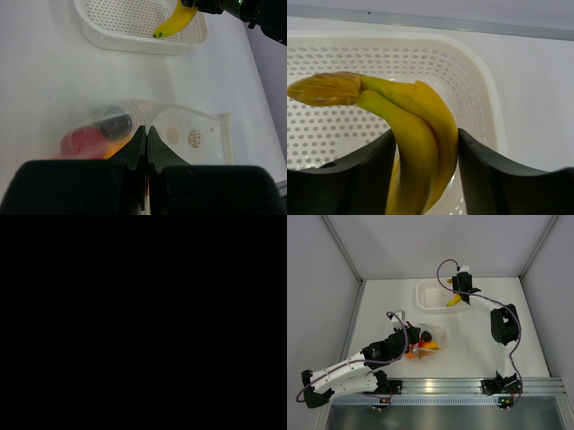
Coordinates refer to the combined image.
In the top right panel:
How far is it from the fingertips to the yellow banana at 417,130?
Approximately 4.2 centimeters

